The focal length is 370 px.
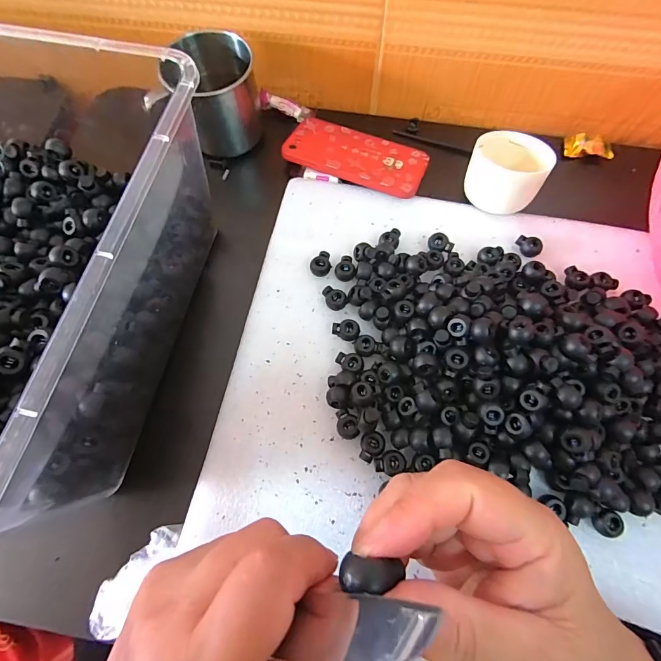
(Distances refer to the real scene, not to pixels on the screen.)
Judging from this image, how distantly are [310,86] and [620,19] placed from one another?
0.276m

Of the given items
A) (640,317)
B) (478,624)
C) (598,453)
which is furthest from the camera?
(640,317)

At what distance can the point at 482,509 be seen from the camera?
0.415 feet

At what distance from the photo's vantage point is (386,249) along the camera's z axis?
324 mm

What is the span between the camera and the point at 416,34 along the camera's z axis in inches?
13.42

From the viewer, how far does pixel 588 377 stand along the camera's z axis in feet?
0.864

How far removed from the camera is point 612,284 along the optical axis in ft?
1.033

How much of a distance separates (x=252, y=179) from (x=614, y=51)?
1.174 ft

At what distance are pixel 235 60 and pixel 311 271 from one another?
0.694ft

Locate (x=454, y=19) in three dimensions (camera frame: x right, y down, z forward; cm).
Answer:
(10.8, -27.1, 32.6)

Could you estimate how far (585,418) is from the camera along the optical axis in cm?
25.2

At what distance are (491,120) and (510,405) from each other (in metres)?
0.319

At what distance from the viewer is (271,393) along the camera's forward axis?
0.295 m

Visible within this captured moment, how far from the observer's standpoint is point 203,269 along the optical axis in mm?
343

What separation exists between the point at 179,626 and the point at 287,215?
0.309 meters

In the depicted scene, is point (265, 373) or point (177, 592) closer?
point (177, 592)

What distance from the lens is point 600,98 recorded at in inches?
14.53

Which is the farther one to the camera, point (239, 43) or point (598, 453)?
point (239, 43)

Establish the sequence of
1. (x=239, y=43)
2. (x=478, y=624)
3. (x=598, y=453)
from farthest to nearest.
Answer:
(x=239, y=43) → (x=598, y=453) → (x=478, y=624)

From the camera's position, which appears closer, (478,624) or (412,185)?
(478,624)

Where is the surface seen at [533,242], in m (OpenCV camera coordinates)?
(0.179, -0.078, 0.331)

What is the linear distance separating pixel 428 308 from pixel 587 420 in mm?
129

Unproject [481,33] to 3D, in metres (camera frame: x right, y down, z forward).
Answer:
(0.134, -0.264, 0.333)
